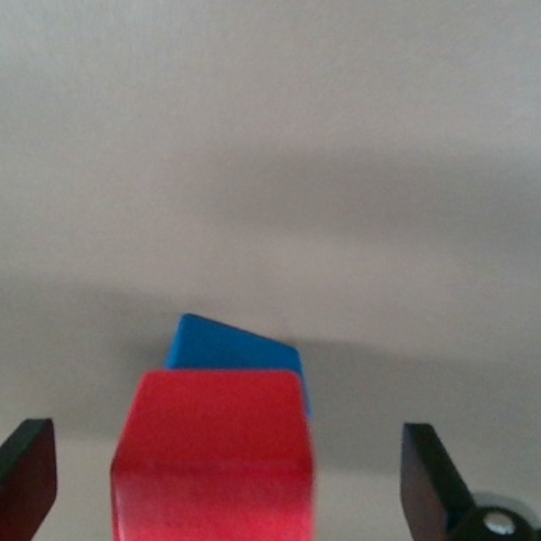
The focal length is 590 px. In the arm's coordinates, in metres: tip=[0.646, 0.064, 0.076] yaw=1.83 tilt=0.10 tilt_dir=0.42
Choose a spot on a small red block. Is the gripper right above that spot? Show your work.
Small red block: pixel (217, 496)
Spot straight below the gripper: (234, 438)
Gap right in the picture ≈ -0.004 m
Gap up in the picture ≈ -0.008 m
Picture right, in the arm's axes = (cos(yaw), sin(yaw)) = (cos(1.83), sin(1.83)) = (-0.256, 0.967)
Picture up, in the arm's axes = (-sin(yaw), cos(yaw)) = (-0.967, -0.256)
Move = gap right × picture right + gap up × picture up = -0.004 × (-0.256, 0.967) + (-0.008) × (-0.967, -0.256) = (0.009, -0.002) m
Target = tip + move = (0.646, 0.064) + (0.009, -0.002) = (0.655, 0.062) m
Length of the move = √(0.009² + (-0.002)²) = 0.009 m
Lined up (within 0.02 m)? 0.009 < 0.02, so yes
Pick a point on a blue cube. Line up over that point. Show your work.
Blue cube: pixel (235, 348)
Spot straight below the gripper: (234, 438)
Gap right in the picture ≈ -0.002 m
Gap up in the picture ≈ -0.001 m
Picture right, in the arm's axes = (cos(yaw), sin(yaw)) = (cos(1.83), sin(1.83)) = (-0.256, 0.967)
Picture up, in the arm's axes = (-sin(yaw), cos(yaw)) = (-0.967, -0.256)
Move = gap right × picture right + gap up × picture up = -0.002 × (-0.256, 0.967) + (-0.001) × (-0.967, -0.256) = (0.001, -0.002) m
Target = tip + move = (0.646, 0.064) + (0.001, -0.002) = (0.647, 0.062) m
Length of the move = √(0.001² + (-0.002)²) = 0.002 m
Lined up before the move (within 0.02 m)? 0.002 < 0.02, so yes
